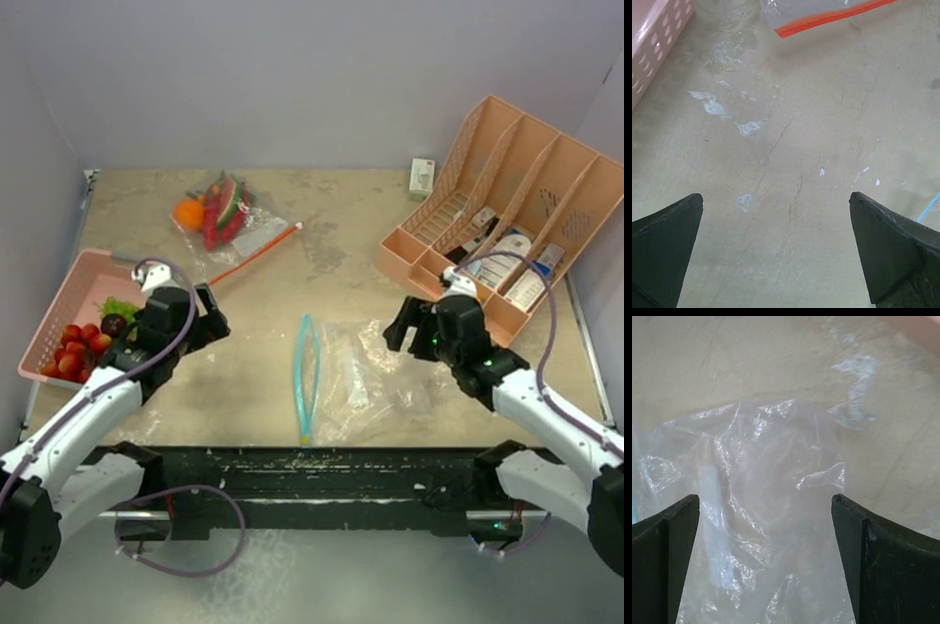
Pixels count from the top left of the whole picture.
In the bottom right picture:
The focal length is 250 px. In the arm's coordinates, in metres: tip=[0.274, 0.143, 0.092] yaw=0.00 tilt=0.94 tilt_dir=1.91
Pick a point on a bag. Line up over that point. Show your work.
Bag: at (763, 477)
Going straight down, the gripper lands at: (804, 489)
Error right in the image ~ -0.040 m
Error up in the image ~ 0.010 m
Image right, in the arm's axes = (cos(yaw), sin(yaw)) = (cos(0.00), sin(0.00)) = (1.000, 0.000)
Image up, in the arm's axes = (-sin(yaw), cos(yaw)) = (0.000, 1.000)
Move = error right * image right + error up * image up = -0.040 * (1.000, 0.000) + 0.010 * (0.000, 1.000) = (-0.040, 0.010) m
New position = tip + move = (0.274, 0.143) + (-0.040, 0.010) = (0.234, 0.153) m
Length of the move = sqrt((-0.040)**2 + 0.010**2) = 0.041 m
Lined up before the move (within 0.02 m)? 0.041 >= 0.02, so no
